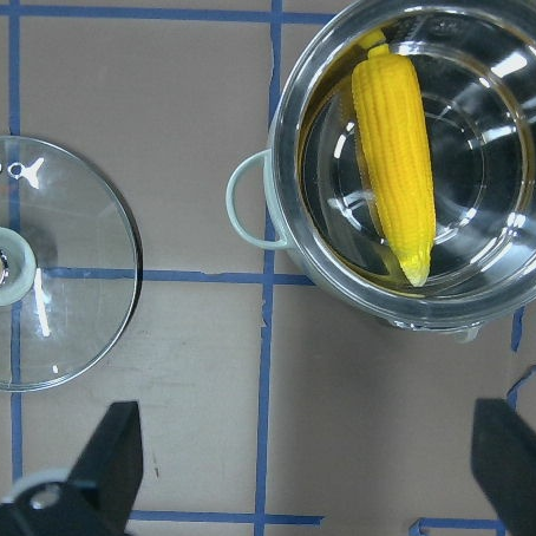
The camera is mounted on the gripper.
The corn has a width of 5.2 cm.
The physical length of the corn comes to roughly 18.7 cm.
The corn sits 41.9 cm from the camera.
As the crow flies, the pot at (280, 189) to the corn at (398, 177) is 9.9 cm.
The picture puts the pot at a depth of 38.2 cm.
